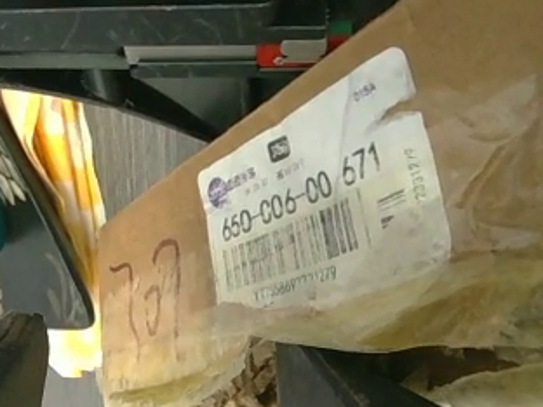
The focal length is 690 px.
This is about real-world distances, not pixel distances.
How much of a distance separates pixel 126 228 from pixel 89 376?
0.322m

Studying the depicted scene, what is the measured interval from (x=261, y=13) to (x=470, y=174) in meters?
0.058

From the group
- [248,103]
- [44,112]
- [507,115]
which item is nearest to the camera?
[507,115]

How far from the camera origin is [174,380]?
139 millimetres

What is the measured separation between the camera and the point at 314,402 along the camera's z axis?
11.0cm

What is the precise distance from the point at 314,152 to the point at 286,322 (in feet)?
0.096

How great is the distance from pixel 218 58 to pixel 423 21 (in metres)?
0.054

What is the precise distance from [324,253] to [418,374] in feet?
0.078

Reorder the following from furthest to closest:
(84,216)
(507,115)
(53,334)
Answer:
(53,334) > (84,216) > (507,115)

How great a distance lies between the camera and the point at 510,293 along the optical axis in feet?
0.311

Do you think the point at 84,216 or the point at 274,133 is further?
the point at 84,216

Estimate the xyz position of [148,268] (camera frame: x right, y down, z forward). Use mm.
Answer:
(-27, 14, 146)

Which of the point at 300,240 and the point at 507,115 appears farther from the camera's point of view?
the point at 300,240

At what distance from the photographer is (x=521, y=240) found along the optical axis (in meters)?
0.094

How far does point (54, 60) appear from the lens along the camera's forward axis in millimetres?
156

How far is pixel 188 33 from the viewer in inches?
5.50

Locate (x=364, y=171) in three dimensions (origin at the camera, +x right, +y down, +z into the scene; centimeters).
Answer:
(1.4, -0.5, 10.9)

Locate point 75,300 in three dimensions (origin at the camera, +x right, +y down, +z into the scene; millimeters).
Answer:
(-100, 49, 339)

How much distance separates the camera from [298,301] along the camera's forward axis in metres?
0.115

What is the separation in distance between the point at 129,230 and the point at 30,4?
0.173ft

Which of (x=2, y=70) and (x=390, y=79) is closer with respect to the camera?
(x=390, y=79)

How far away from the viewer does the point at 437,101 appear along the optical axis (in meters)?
0.103

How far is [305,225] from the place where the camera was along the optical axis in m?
0.116
